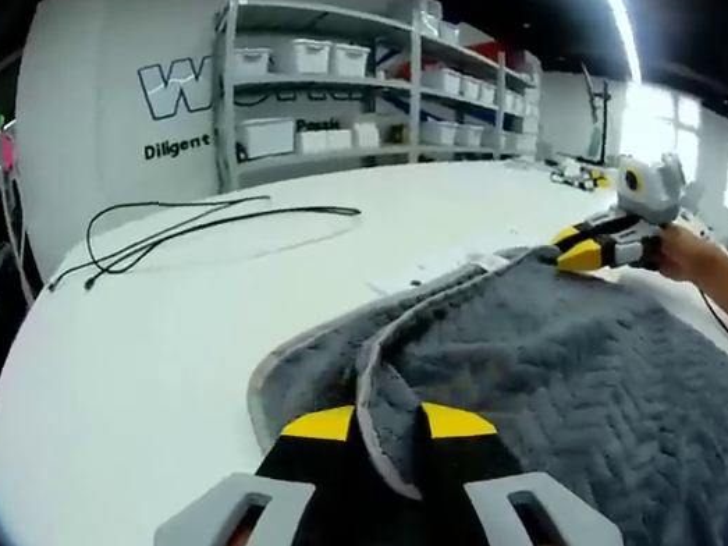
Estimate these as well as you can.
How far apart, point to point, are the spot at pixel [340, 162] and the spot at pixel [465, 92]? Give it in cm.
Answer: 153 cm
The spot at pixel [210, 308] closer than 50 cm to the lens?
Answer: yep
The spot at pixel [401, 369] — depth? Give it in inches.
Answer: 6 in
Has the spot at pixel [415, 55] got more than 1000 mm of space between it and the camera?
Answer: yep
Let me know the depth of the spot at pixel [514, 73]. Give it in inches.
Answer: 111 in
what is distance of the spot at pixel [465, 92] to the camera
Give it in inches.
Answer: 100 in
